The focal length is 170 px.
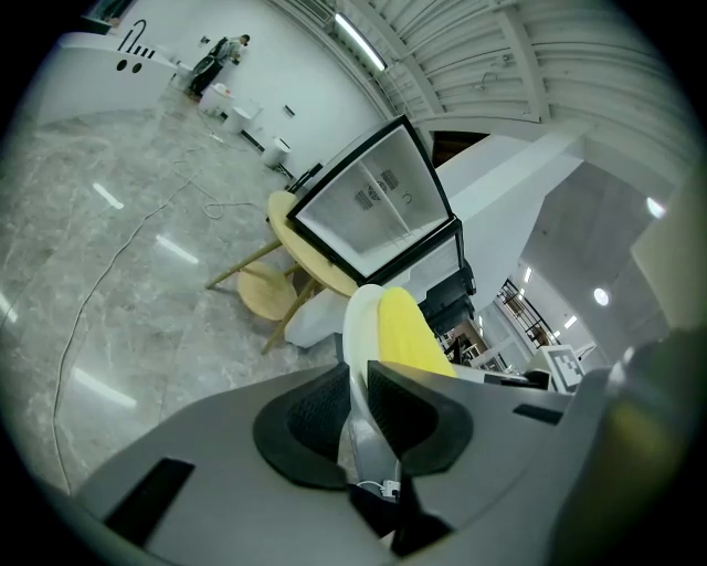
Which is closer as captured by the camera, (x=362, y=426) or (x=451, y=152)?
(x=362, y=426)

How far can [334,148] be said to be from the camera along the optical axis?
2.681m

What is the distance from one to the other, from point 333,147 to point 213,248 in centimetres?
295.5

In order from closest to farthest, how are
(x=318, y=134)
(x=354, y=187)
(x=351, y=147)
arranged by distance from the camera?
(x=351, y=147), (x=354, y=187), (x=318, y=134)

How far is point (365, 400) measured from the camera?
0.100 metres

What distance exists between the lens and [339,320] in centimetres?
98.6

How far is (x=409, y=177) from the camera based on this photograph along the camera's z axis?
2.071 ft

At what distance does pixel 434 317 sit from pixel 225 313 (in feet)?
6.358

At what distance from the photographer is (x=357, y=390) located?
0.334 feet

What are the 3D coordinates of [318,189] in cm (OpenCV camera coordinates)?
(-10.6, -27.0, 44.4)

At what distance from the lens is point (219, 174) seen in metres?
1.314

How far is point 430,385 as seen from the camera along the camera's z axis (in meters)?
0.063

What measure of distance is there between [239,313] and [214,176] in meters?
1.512

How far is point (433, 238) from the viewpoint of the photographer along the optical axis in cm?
60.0

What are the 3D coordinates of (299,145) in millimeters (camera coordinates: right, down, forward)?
(-1054, -2614, 2575)

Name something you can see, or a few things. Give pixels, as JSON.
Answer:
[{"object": "corn", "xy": [411, 329]}]

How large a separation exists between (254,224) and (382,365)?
5.868 ft

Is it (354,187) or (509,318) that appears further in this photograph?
(509,318)
